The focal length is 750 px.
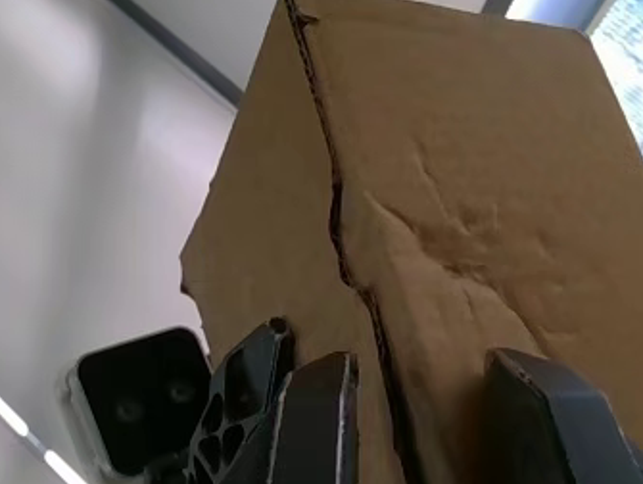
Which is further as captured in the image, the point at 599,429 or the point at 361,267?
the point at 361,267

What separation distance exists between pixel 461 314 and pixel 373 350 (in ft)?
0.05

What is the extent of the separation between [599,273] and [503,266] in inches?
0.76

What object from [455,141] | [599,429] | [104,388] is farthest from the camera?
[104,388]

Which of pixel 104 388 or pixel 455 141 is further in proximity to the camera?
pixel 104 388

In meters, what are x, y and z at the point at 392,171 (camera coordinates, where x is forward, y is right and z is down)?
(0.123, 0.012, -0.011)

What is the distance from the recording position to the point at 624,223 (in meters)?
0.13

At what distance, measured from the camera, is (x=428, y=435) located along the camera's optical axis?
9.4cm

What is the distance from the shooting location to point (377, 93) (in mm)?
131

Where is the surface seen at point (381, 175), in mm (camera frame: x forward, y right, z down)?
(122, 10, -10)

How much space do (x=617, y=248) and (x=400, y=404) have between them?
55 mm

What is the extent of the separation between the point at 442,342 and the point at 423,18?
69 mm

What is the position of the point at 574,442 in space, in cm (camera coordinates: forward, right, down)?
(7.0, 2.5, 1.9)

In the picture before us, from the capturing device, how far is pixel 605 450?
69 millimetres

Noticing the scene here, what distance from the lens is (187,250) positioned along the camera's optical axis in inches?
8.84

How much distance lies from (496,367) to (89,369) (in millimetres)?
167

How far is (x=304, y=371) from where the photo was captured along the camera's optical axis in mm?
91

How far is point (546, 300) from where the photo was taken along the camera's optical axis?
0.12 metres

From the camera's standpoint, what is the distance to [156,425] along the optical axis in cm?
23.0

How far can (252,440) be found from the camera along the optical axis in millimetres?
78

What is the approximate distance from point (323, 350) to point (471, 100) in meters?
0.05

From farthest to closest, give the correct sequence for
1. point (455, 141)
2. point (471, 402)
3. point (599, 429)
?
1. point (455, 141)
2. point (471, 402)
3. point (599, 429)

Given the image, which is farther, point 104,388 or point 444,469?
point 104,388
